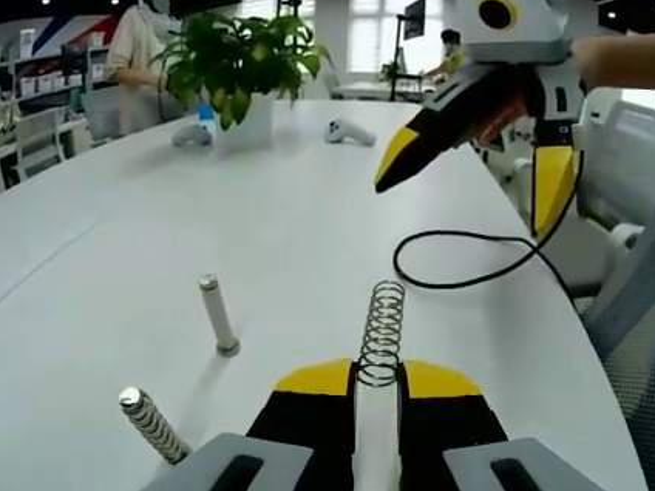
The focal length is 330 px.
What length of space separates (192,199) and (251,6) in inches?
226.47

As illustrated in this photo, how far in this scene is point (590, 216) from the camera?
0.903 m

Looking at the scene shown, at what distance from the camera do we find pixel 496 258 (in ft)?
0.972

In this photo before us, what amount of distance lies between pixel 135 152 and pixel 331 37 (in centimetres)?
505.1

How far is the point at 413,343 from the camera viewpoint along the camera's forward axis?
21.2cm

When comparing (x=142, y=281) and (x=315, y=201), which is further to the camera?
(x=315, y=201)

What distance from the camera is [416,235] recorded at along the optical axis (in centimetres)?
34.2

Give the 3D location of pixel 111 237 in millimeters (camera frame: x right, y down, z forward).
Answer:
(-279, -2, 354)

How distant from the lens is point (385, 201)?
1.399 ft

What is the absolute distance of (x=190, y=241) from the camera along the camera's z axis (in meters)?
0.344

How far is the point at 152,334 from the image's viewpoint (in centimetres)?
22.1

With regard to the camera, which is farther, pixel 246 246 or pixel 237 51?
pixel 237 51

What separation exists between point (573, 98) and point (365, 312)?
0.210m

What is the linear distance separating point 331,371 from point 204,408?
116mm

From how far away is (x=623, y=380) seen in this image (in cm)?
16.2

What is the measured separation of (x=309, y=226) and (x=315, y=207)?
5.3 centimetres

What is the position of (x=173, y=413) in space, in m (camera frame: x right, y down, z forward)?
(-0.096, 0.102, 0.164)

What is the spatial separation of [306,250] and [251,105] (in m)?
0.464

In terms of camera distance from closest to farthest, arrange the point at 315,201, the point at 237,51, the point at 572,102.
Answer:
the point at 572,102 < the point at 315,201 < the point at 237,51

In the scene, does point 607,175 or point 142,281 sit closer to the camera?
point 142,281

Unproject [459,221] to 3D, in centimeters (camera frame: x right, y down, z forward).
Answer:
(15.9, -2.7, 37.0)

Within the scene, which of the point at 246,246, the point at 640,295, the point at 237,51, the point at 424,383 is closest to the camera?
the point at 424,383

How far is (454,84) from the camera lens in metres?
0.205
